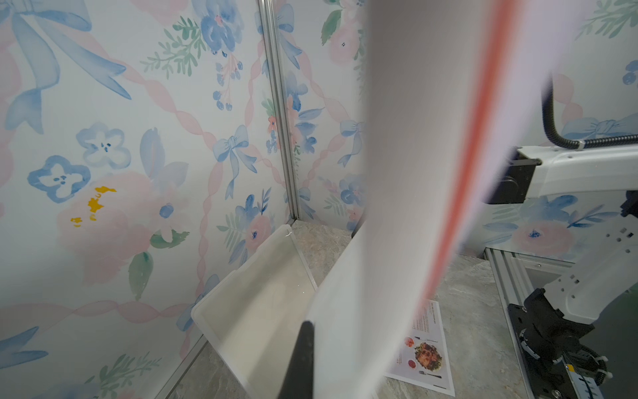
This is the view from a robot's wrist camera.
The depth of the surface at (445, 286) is 0.667 metres.
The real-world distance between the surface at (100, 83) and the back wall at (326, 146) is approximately 0.602 metres.
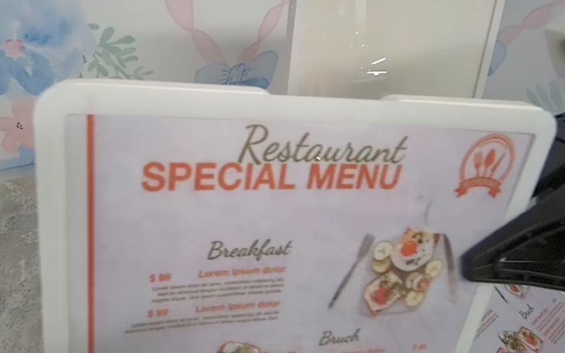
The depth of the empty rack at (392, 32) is 0.407 metres.
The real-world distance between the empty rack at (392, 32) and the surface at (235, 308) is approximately 0.303 metres.
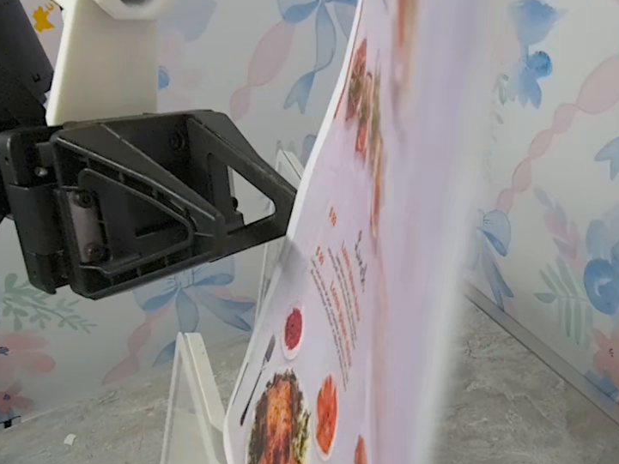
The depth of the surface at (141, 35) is 0.271 metres.
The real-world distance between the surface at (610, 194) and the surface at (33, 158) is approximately 0.545 metres.
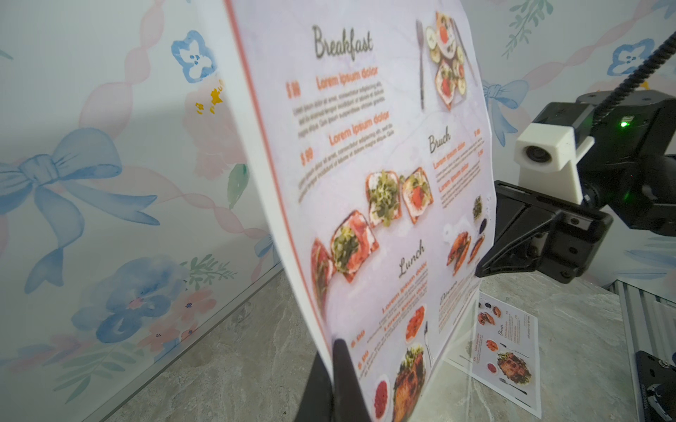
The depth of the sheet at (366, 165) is 0.101 metres.
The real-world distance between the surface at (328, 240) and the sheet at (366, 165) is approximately 0.036 metres.
